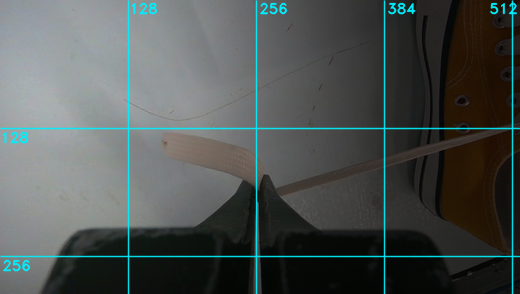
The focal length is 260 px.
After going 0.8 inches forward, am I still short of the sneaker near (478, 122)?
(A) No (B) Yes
B
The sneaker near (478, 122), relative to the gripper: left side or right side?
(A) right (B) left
A
